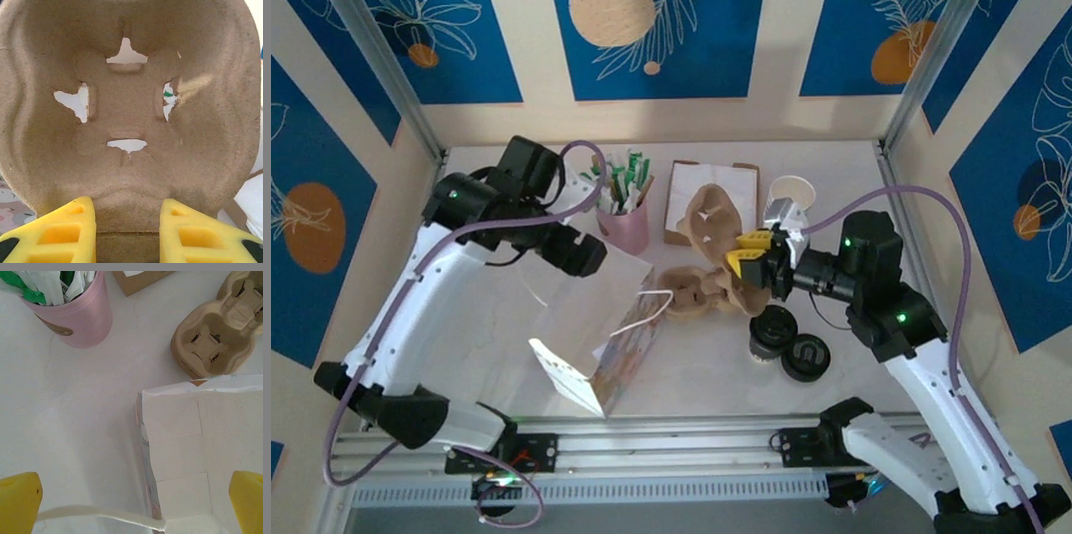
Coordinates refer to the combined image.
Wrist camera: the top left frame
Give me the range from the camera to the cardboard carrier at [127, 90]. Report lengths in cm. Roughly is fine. About 13 cm.
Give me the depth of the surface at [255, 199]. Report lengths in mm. It's about 414 mm away.
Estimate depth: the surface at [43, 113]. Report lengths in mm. Roughly 98 mm from the viewpoint.
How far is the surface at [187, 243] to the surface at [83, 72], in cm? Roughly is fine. Close to 10 cm.
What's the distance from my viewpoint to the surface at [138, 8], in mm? 98 mm from the camera.
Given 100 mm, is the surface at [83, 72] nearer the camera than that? No.
